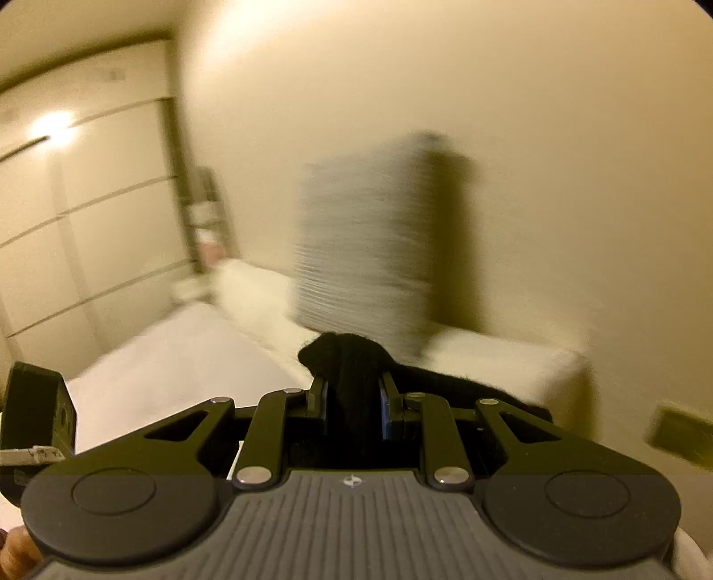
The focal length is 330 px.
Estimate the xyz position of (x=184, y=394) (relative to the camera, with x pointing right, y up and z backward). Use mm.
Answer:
(-400, -202, -670)

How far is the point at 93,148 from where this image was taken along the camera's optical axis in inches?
56.39

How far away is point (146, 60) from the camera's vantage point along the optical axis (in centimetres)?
147.9

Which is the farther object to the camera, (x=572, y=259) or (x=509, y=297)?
(x=509, y=297)

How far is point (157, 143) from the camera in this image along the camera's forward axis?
170.0 cm

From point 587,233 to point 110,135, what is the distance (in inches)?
97.33

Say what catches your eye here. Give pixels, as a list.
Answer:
- grey ribbed pillow [361,249]
- cream wall [556,156]
- bed [178,357]

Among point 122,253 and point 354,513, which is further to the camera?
point 122,253

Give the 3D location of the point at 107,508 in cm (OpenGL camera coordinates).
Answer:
(-4.4, -3.6, -3.8)

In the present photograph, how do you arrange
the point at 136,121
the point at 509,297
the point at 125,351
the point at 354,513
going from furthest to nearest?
the point at 136,121, the point at 125,351, the point at 509,297, the point at 354,513

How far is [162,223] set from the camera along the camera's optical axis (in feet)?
5.966

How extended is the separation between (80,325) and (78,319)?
44mm

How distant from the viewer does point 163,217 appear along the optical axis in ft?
5.954

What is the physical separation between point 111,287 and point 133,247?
0.956ft

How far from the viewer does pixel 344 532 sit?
0.144 ft

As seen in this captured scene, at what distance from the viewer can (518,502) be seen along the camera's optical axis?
0.152ft

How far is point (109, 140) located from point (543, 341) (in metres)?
2.476

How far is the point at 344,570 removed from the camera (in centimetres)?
3.6
